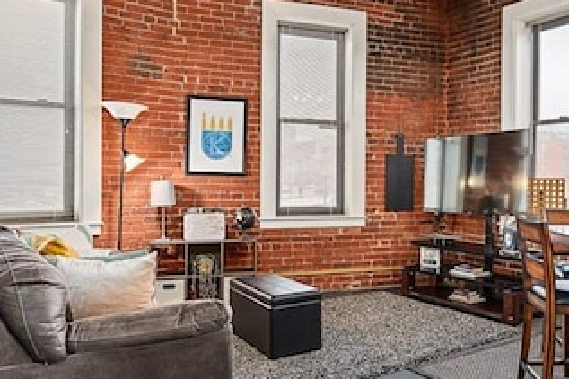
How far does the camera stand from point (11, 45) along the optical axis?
4856 mm

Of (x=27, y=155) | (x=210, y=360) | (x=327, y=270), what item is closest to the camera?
(x=210, y=360)

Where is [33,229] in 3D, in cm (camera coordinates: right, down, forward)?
(-189, 30, 483)

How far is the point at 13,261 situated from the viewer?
2437mm

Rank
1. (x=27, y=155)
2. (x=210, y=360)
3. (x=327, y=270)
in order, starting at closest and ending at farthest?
(x=210, y=360)
(x=27, y=155)
(x=327, y=270)

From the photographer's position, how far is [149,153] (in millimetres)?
5330

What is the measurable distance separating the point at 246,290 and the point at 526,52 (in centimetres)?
352

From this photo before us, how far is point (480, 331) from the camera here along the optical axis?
430 cm

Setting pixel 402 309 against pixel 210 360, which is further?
pixel 402 309

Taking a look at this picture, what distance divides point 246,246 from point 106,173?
4.57 feet

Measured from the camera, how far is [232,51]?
5.57 m

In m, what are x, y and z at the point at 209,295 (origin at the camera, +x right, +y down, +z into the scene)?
(-0.64, 0.94, 5.36)

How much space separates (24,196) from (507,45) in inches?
177

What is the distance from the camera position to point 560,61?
5027 millimetres

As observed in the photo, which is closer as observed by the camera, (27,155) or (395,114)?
(27,155)

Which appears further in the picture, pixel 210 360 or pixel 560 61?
pixel 560 61

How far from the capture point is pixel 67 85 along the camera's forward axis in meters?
5.07

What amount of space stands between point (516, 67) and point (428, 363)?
317 centimetres

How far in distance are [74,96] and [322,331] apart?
2797 mm

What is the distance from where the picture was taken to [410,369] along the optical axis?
3.64 m

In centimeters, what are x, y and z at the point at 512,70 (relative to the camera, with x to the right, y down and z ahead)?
(226, -117, 541)

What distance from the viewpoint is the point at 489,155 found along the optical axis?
199 inches

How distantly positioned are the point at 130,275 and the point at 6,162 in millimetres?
2628
